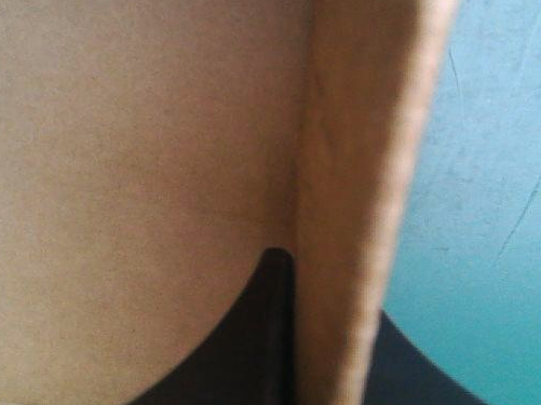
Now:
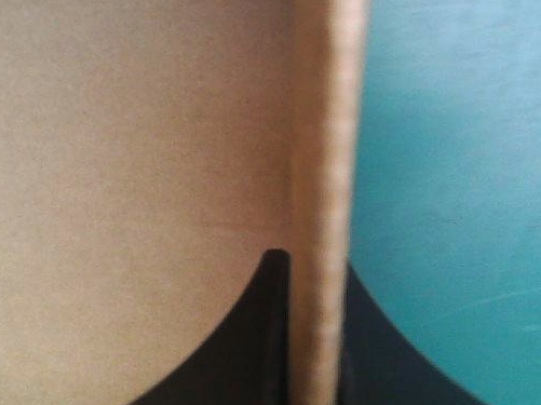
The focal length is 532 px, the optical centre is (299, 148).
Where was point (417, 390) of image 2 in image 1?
on the gripper
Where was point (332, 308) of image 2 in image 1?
moved
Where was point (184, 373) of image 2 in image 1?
on the gripper
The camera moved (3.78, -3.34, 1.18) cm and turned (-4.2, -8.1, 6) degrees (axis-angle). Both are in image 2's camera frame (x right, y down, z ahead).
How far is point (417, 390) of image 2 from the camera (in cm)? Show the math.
In image 1: it moves with the camera, so can't triangulate
Depth ~ 6.9 cm
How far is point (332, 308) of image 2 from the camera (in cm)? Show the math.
In image 1: it moved, so can't triangulate
Depth ~ 9.2 cm
